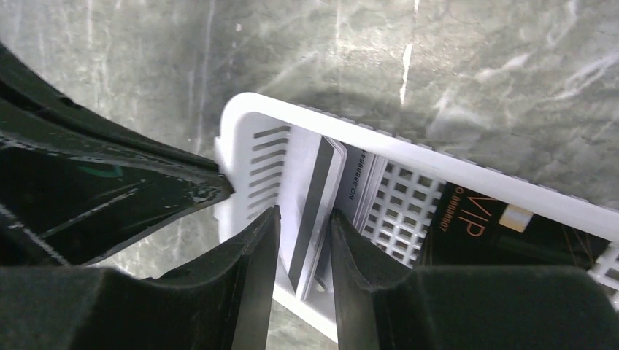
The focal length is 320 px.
Prompt: Someone directly behind the camera, looking where it looks, wants to face the black card located at (484, 232). Should they turn left or right?
Response: right

Prompt: To centre the black card located at (484, 232), which direction would be productive to pan, left or right?
Response: right

